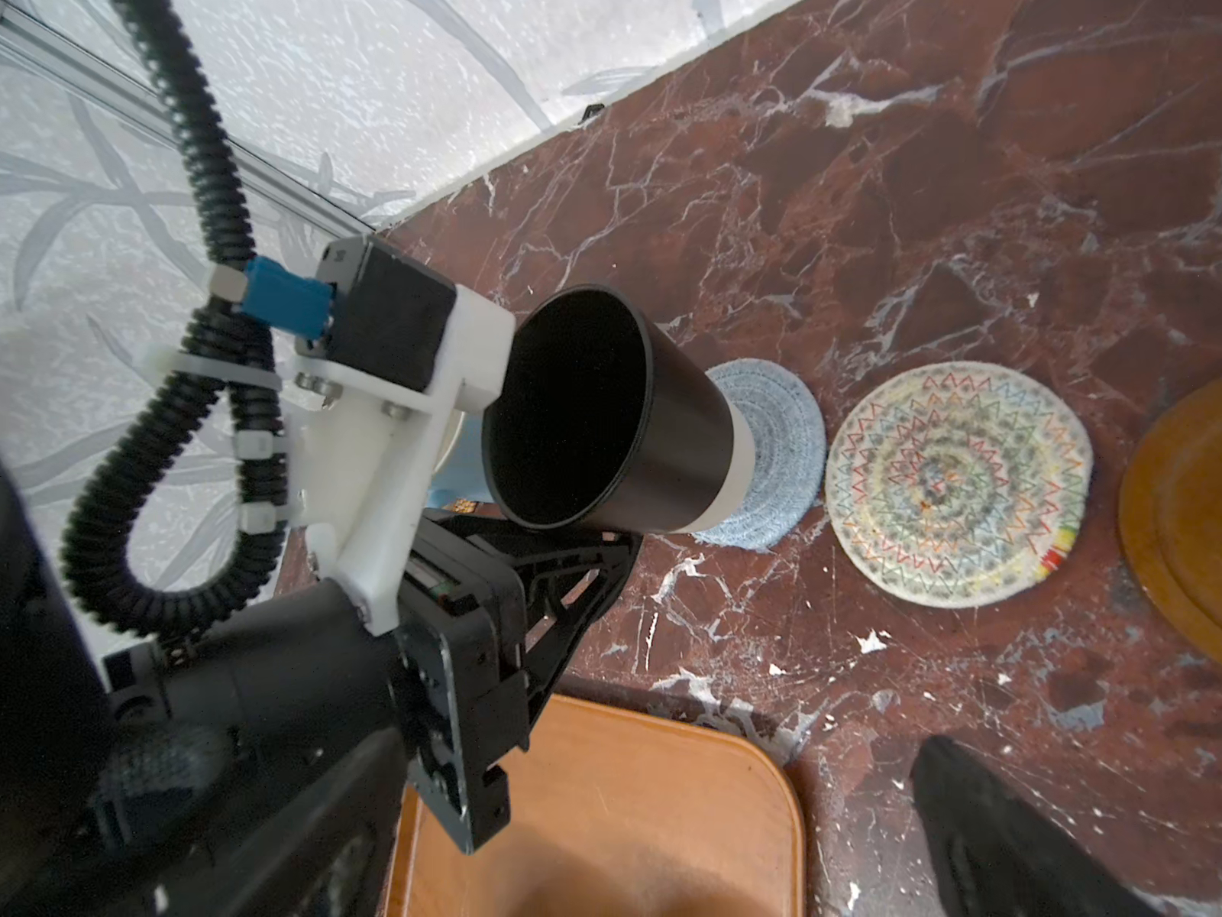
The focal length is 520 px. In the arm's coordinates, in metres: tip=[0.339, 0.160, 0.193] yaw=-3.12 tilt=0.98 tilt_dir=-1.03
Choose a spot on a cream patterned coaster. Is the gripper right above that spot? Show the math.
Cream patterned coaster: at (961, 484)
Where the gripper would land: (884, 694)
Gap right in the image ≈ 0.047 m
Gap up in the image ≈ 0.082 m
Image right, in the arm's axes = (cos(yaw), sin(yaw)) = (cos(-3.12), sin(-3.12)) = (-1.000, -0.022)
Image up, in the arm's axes = (-sin(yaw), cos(yaw)) = (0.022, -1.000)
Move = gap right * image right + gap up * image up = 0.047 * (-1.000, -0.022) + 0.082 * (0.022, -1.000) = (-0.045, -0.083) m
New position = tip + move = (0.339, 0.160) + (-0.045, -0.083) = (0.294, 0.077) m
Length of the move = sqrt((-0.045)^2 + (-0.083)^2) = 0.094 m
Lined up (within 0.02 m)? 0.094 >= 0.02, so no
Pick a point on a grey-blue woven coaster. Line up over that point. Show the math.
Grey-blue woven coaster: at (777, 453)
Where the gripper would land: (884, 694)
Gap right in the image ≈ -0.037 m
Gap up in the image ≈ 0.114 m
Image right, in the arm's axes = (cos(yaw), sin(yaw)) = (cos(-3.12), sin(-3.12)) = (-1.000, -0.022)
Image up, in the arm's axes = (-sin(yaw), cos(yaw)) = (0.022, -1.000)
Move = gap right * image right + gap up * image up = -0.037 * (-1.000, -0.022) + 0.114 * (0.022, -1.000) = (0.040, -0.113) m
New position = tip + move = (0.339, 0.160) + (0.040, -0.113) = (0.379, 0.047) m
Length of the move = sqrt(0.040^2 + (-0.113)^2) = 0.120 m
Lined up already (within 0.02 m)? 0.120 >= 0.02, so no
